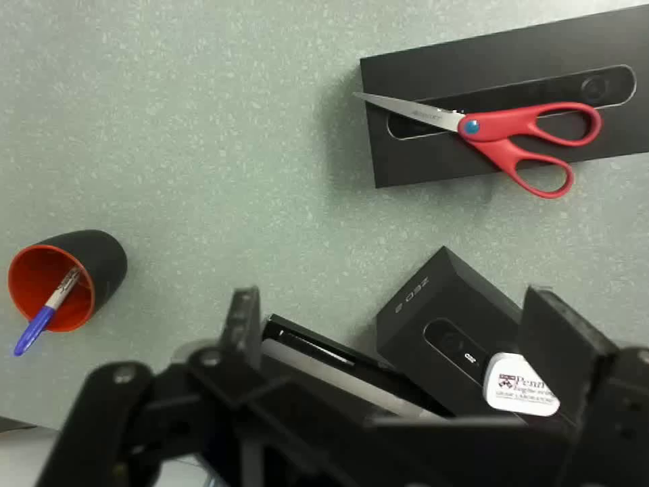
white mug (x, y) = Not in the image
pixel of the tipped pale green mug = Tipped pale green mug not found
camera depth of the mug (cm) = 48
